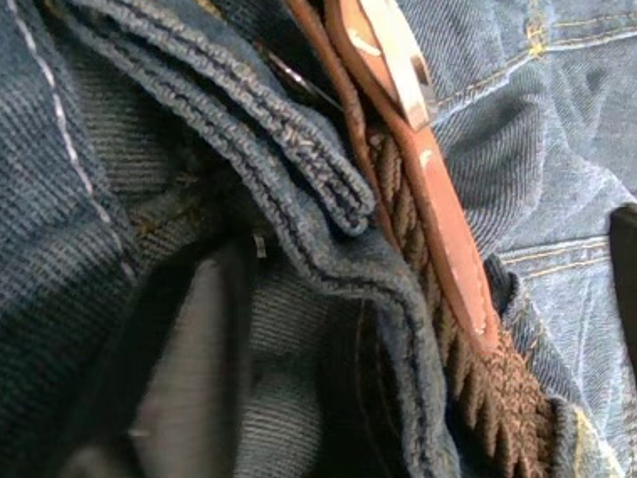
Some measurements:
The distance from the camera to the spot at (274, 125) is 84 millimeters.
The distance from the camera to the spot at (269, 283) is 103 millimeters.
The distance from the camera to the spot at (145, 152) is 92 millimeters.
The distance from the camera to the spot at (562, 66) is 206 millimeters.
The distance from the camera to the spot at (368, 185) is 93 millimeters.
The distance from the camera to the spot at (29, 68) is 80 millimeters.
